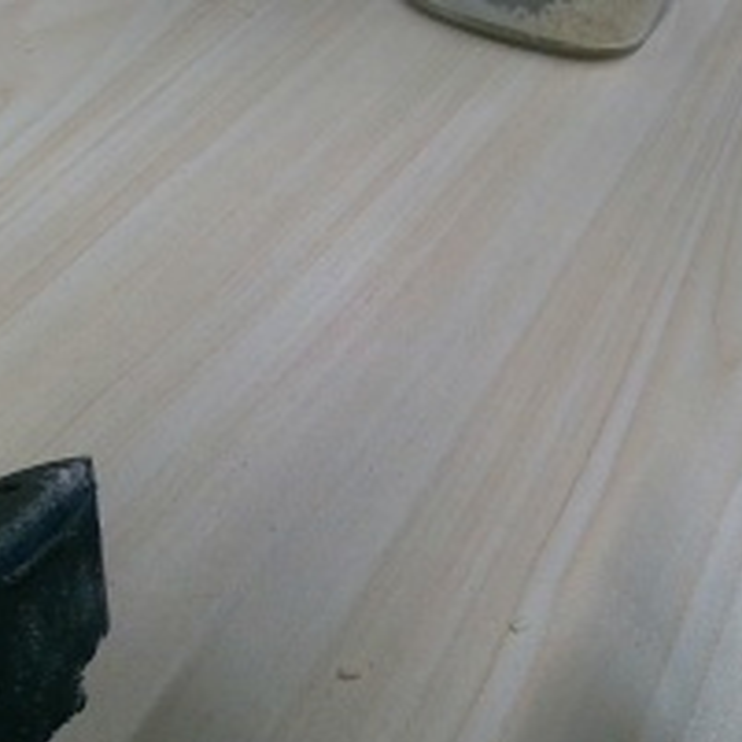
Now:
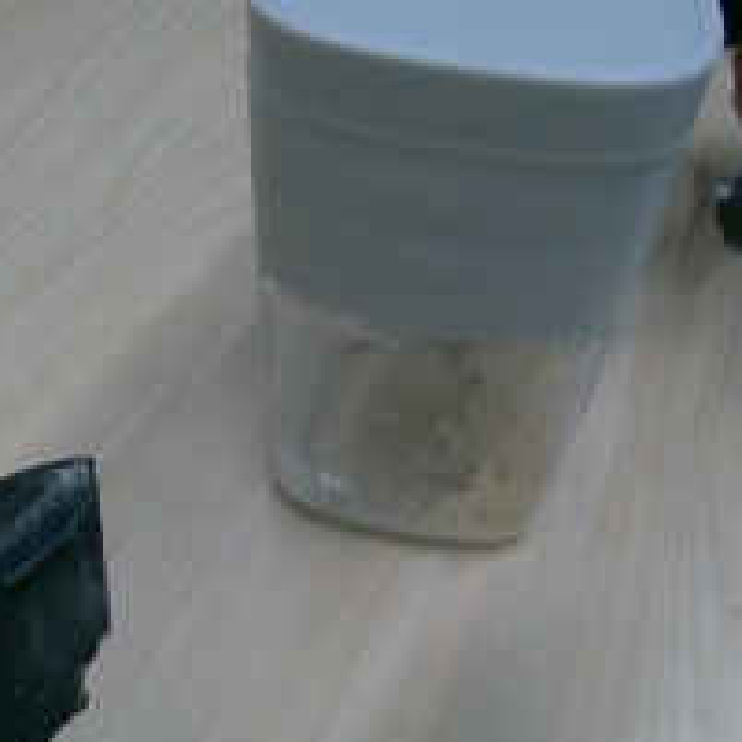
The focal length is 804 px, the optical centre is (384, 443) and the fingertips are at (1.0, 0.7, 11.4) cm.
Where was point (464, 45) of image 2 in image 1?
out of view
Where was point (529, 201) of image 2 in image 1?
out of view
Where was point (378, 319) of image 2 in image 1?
out of view
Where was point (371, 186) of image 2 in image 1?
out of view
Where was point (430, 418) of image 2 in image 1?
out of view
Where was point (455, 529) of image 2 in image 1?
[557, 31]
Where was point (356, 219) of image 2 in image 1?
out of view
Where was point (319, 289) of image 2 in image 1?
out of view
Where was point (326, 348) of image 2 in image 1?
out of view
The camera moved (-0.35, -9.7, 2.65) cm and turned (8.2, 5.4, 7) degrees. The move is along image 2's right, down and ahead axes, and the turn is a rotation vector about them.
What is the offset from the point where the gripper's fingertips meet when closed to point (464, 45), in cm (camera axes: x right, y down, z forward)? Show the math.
Match in image 1: out of view, so can't triangulate
Depth by eye ≈ 11.1 cm
Right of the camera = (x - centre x) * depth / focal length = (464 - 384) * 11.1 / 804 = 1.1 cm
Down from the camera = (y - centre y) * depth / focal length = (45 - 443) * 11.1 / 804 = -5.5 cm
Offset = (right, down, depth) - fingertips = (1.1, -5.5, 11.1) - (1.0, 0.7, 11.4) = (0.1, -6.2, -0.3) cm
Between the fingers? no
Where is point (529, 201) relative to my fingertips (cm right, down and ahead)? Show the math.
Match in image 1: out of view, so can't triangulate
Depth by eye ≈ 11.9 cm
Right of the camera = (x - centre x) * depth / focal length = (529 - 384) * 11.9 / 804 = 2.1 cm
Down from the camera = (y - centre y) * depth / focal length = (201 - 443) * 11.9 / 804 = -3.6 cm
Offset = (right, down, depth) - fingertips = (2.1, -3.6, 11.9) - (1.0, 0.7, 11.4) = (1.1, -4.3, 0.5) cm
Between the fingers? no
